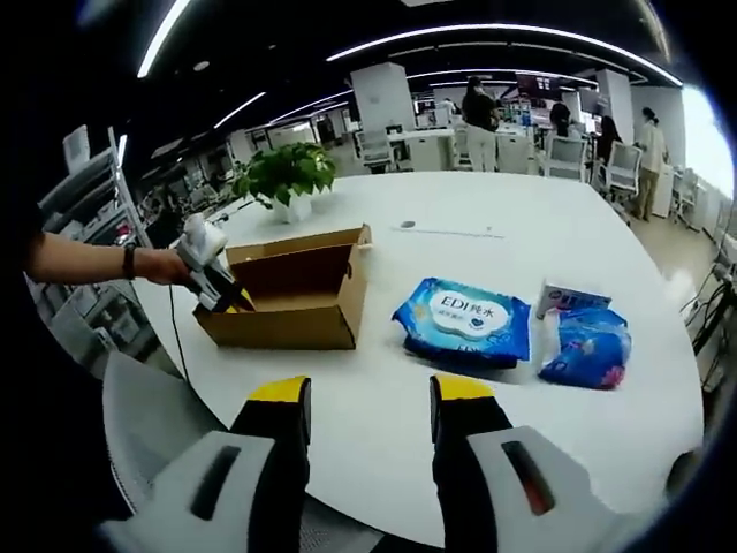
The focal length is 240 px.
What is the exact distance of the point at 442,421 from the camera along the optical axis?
0.071 metres

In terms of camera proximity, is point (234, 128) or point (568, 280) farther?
point (234, 128)

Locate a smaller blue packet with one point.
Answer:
[587, 346]

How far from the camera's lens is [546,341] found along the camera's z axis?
230 millimetres

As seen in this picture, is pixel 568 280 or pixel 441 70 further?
pixel 441 70

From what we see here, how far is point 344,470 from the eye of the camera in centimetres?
19.9

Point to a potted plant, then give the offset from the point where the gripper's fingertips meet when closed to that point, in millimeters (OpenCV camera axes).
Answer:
(283, 176), offset (-294, -370, 595)

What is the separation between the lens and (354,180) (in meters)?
1.181

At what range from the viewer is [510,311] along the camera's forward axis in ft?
0.926

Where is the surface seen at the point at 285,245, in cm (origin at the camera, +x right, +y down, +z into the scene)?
(-21.8, -6.8, 59.7)

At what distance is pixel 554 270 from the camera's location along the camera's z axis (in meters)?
0.368

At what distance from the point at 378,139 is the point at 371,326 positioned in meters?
3.320

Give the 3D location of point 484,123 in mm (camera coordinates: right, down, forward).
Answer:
(1223, -1588, 2032)

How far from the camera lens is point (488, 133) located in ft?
6.826

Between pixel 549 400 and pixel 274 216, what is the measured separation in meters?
1.099

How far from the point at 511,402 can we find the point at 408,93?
18.702 ft

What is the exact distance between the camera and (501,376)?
25.0cm

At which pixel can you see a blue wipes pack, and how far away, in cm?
[463,322], 28.7 cm

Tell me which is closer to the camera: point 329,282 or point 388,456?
point 388,456

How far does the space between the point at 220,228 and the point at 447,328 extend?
1.269 metres
